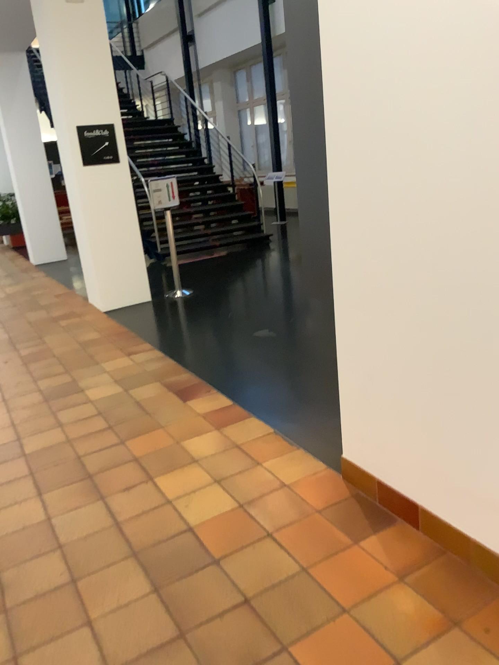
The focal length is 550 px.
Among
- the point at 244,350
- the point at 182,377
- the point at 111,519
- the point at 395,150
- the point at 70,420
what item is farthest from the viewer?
the point at 244,350

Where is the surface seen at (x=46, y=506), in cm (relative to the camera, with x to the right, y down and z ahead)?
(-97, 87, 266)

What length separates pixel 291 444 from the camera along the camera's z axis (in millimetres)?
2998

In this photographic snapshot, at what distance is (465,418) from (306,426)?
54.5 inches

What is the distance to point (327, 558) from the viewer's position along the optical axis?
212 cm

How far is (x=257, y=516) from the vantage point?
7.91 ft

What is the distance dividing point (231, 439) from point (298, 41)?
2.03 m

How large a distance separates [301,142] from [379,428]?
4.05 ft

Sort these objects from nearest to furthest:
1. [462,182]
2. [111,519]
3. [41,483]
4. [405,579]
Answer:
1. [462,182]
2. [405,579]
3. [111,519]
4. [41,483]

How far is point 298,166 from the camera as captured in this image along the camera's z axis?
92.7 inches

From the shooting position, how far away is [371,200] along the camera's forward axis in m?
2.01

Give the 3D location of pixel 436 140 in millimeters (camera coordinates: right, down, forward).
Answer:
(577, -567, 1694)

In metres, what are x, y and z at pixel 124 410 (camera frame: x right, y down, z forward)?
(-0.82, 0.56, 3.65)

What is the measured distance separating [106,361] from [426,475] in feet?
10.2

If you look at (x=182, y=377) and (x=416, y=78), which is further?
(x=182, y=377)

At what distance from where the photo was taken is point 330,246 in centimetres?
227

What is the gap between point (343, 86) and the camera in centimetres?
200

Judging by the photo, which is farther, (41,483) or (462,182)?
(41,483)

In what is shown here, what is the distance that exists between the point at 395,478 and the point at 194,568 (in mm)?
884

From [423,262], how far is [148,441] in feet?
6.51

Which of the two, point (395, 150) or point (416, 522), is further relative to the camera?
point (416, 522)

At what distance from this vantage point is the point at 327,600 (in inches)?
75.9

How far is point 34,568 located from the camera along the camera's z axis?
2244 mm
